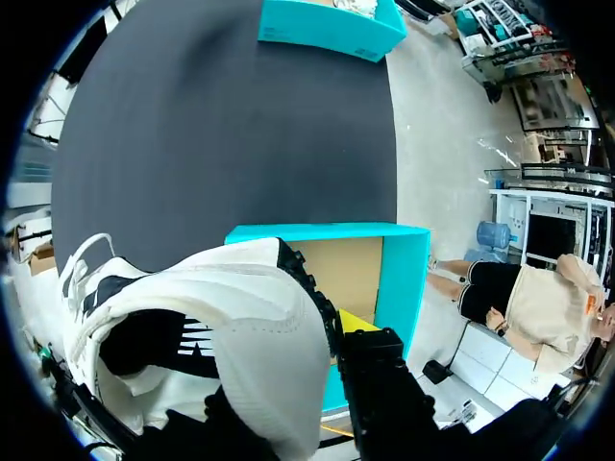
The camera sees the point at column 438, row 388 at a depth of 1.695 metres.
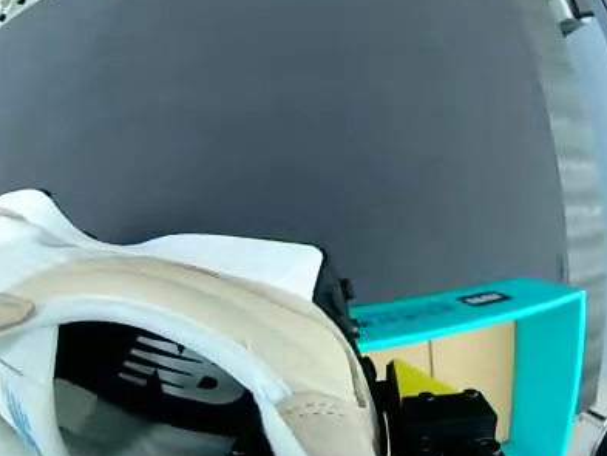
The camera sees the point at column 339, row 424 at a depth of 0.062 metres.
